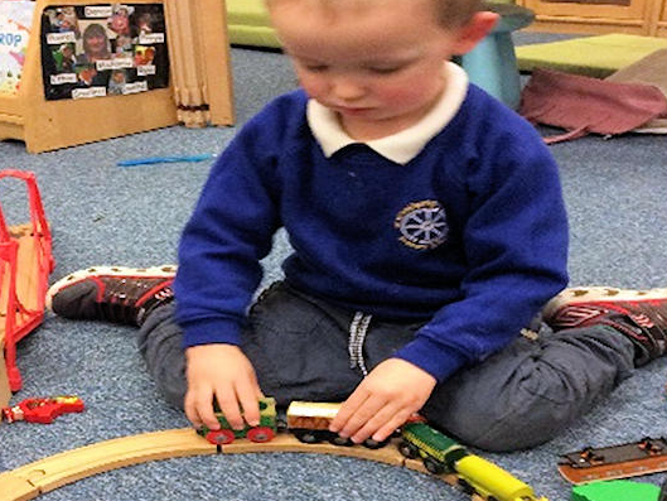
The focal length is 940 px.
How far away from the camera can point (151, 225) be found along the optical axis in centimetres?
135

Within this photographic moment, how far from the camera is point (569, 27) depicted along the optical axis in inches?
140

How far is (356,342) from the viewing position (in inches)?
32.9

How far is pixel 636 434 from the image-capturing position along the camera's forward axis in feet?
2.67

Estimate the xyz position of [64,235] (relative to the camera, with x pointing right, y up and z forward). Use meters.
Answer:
(-0.38, 0.02, 1.31)

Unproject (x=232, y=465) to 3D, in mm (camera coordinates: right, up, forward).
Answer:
(-83, -177, 764)

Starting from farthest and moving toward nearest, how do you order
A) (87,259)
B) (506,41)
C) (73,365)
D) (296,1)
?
1. (506,41)
2. (87,259)
3. (73,365)
4. (296,1)

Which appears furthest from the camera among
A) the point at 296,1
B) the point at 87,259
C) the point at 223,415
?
the point at 87,259

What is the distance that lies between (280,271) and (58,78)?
2.60 feet

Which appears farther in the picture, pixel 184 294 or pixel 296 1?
pixel 184 294

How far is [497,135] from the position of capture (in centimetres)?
77

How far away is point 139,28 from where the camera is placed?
1.83m

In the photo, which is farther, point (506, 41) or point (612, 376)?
point (506, 41)

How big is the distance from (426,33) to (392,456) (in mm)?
333

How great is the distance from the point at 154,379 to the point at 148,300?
5.6 inches

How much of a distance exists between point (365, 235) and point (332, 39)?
209 millimetres

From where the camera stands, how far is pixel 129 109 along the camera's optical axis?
187 cm

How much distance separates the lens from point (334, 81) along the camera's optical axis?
0.67 metres

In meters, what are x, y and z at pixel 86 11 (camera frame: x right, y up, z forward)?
(-0.46, 0.44, 1.75)

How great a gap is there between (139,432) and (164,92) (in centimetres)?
121

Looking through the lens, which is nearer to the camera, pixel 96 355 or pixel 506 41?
pixel 96 355

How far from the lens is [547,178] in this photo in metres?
0.77

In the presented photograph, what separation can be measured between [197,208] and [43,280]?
30 centimetres
